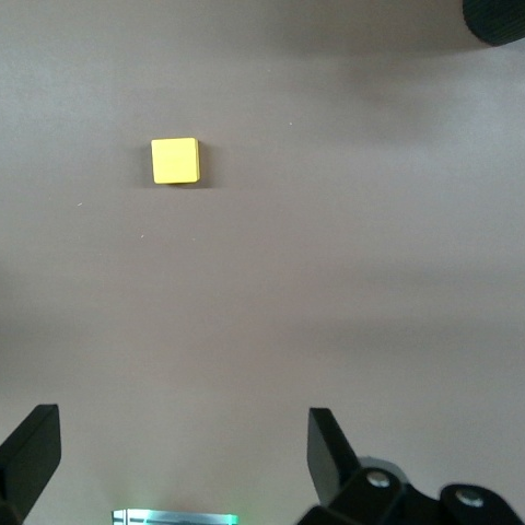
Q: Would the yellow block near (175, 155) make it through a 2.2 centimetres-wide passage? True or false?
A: false
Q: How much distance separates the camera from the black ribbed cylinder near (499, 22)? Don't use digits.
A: forty-three centimetres
